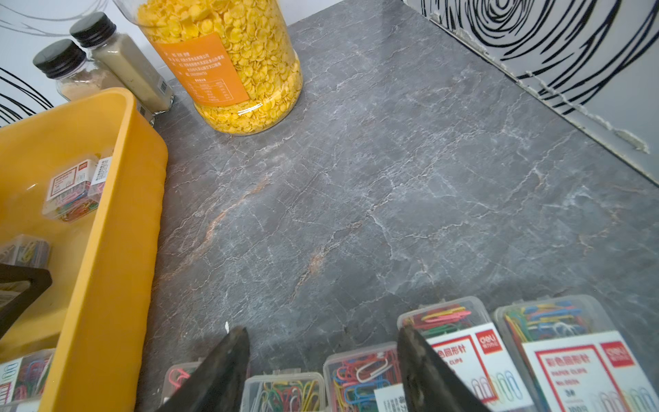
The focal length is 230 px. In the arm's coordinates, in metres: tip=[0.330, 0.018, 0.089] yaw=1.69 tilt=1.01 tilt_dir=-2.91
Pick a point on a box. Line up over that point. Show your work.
Box: at (107, 249)
Spot straight below the gripper: (343, 344)
Gap right in the picture ≈ -0.164 m
Gap up in the picture ≈ 0.054 m
Picture right, in the arm's axes = (cos(yaw), sin(yaw)) = (cos(1.69), sin(1.69)) = (-0.119, 0.993)
Picture up, in the arm's axes = (-sin(yaw), cos(yaw)) = (-0.993, -0.119)
Move = gap right × picture right + gap up × picture up = -0.164 × (-0.119, 0.993) + 0.054 × (-0.993, -0.119) = (-0.034, -0.169) m
New position = tip + move = (0.330, 0.018) + (-0.034, -0.169) = (0.296, -0.151) m
Distance to move = √((-0.034)² + (-0.169)²) = 0.172 m
Lined up to begin with (within 0.02 m)? 0.172 ≥ 0.02, so no
